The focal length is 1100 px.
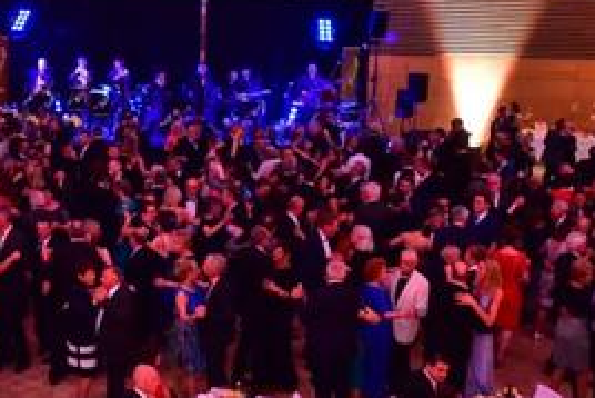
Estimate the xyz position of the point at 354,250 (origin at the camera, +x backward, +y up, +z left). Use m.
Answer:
(-10.51, -0.48, -0.52)

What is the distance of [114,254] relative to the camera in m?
11.3

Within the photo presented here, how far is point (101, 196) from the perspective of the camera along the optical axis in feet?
37.6

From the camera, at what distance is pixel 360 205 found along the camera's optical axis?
11799 millimetres

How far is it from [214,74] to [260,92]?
0.97 m

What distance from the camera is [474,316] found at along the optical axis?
9.49 metres

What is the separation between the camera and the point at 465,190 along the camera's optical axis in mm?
14575

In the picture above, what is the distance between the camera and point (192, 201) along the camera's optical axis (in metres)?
11.7

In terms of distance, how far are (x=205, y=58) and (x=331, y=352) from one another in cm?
1228

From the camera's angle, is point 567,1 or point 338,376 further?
point 567,1

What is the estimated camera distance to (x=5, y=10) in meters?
19.8

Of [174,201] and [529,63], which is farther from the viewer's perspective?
[529,63]

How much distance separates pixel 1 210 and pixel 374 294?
11.1 ft

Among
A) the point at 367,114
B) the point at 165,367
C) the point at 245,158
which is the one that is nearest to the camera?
the point at 165,367

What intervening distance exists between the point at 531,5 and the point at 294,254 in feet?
40.9

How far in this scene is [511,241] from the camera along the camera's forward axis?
1036 cm

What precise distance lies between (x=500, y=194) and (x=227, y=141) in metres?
3.67

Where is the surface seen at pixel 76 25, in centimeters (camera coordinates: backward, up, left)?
(-2011, 321, 407)

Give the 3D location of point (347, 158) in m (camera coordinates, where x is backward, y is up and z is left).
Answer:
(-14.64, 0.52, -0.64)

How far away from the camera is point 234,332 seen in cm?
1025

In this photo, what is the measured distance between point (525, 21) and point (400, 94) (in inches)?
111

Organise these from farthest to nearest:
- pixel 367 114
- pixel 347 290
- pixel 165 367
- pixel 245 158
1. pixel 367 114
2. pixel 245 158
3. pixel 165 367
4. pixel 347 290
